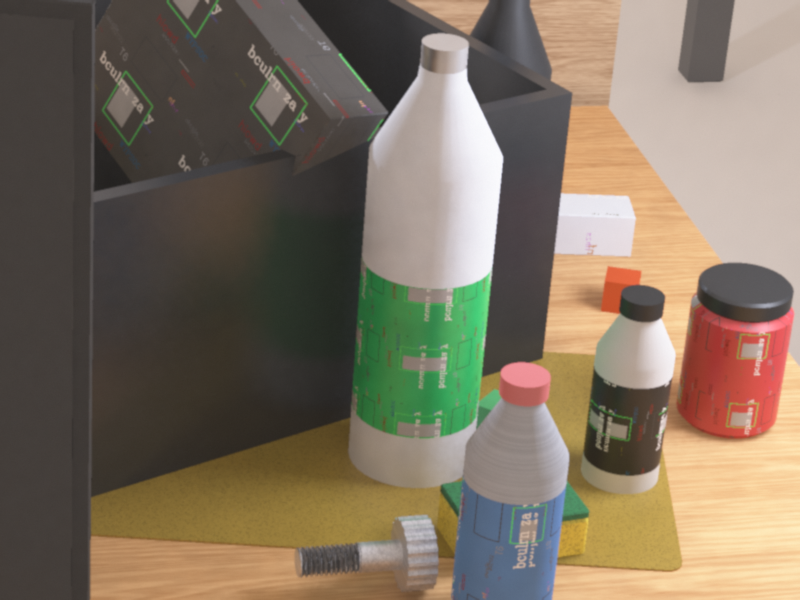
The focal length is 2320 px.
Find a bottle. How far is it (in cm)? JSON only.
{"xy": [629, 396], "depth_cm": 157.2}
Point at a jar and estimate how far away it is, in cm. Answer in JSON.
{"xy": [735, 350], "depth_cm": 164.8}
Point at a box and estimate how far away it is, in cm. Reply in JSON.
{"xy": [223, 86], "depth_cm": 157.5}
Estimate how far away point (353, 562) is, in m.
1.471
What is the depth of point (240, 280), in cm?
155.6
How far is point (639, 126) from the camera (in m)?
3.722
